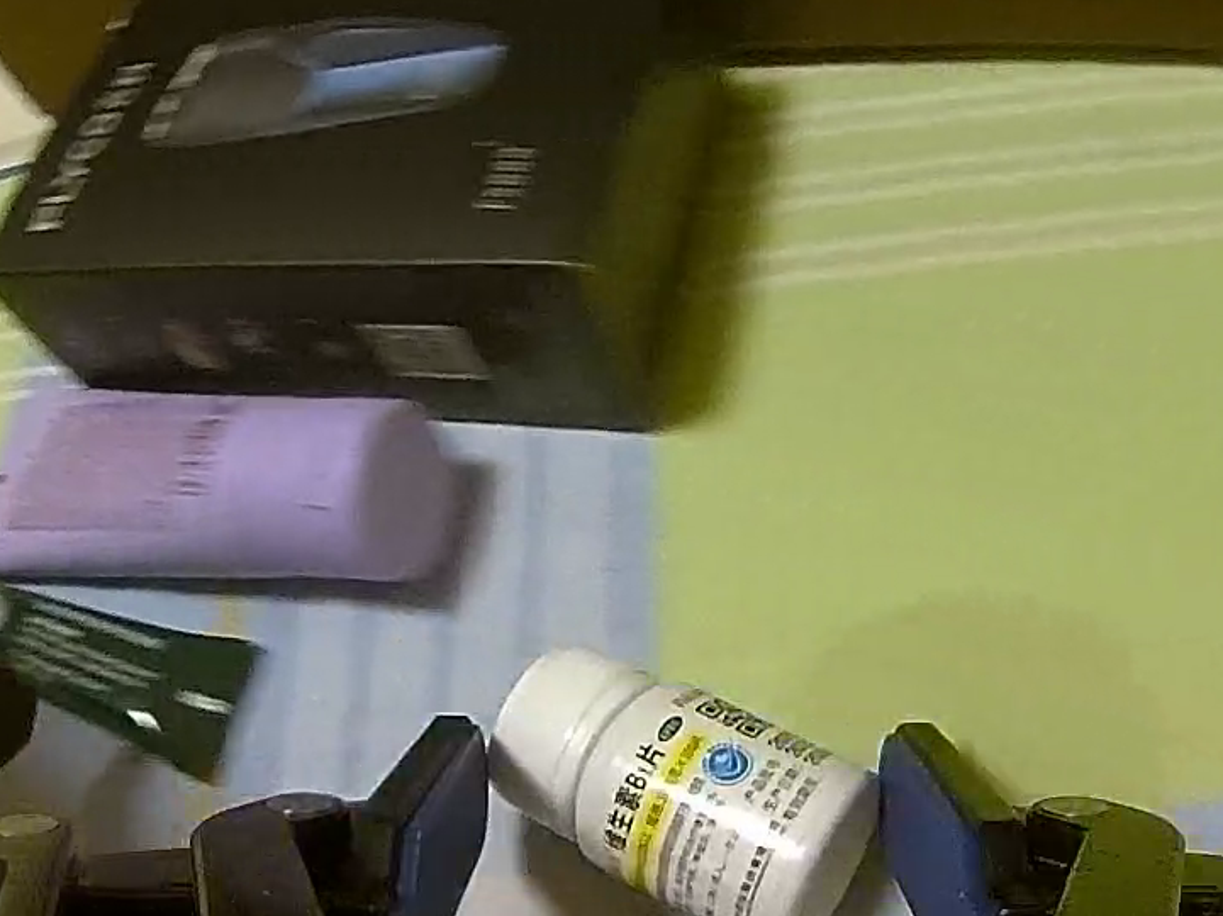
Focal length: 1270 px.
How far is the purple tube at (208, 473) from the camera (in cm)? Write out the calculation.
Actual size ≈ 3.1 cm
Edge pixels: (204, 587), (212, 397)
Size in the image = sqrt((212 - 204)^2 + (587 - 397)^2) = 190 px
Distance from the camera = focal length * actual size / size in the image = 1270 * 3.1 / 190 = 20.7 cm
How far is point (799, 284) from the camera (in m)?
0.220
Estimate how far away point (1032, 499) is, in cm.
19.1
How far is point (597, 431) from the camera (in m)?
0.213
